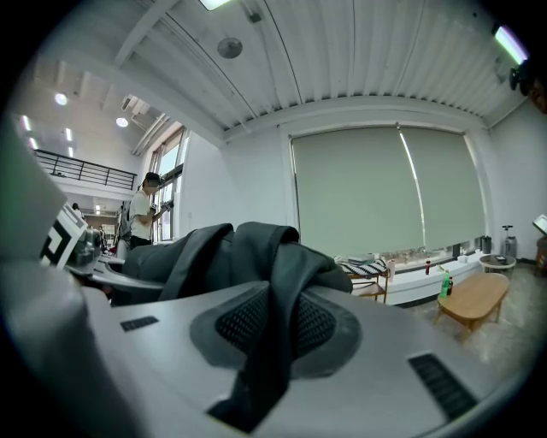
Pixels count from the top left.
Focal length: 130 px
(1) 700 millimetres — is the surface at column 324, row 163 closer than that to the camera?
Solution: No.
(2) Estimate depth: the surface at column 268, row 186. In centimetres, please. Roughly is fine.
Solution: Around 175 centimetres.
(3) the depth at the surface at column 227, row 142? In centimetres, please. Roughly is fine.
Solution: Around 203 centimetres.
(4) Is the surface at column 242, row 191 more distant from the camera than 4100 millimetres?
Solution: No.
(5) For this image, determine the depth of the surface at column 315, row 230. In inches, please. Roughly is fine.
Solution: Around 66 inches.
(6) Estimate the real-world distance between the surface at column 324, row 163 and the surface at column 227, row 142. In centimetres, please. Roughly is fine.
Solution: Around 169 centimetres.
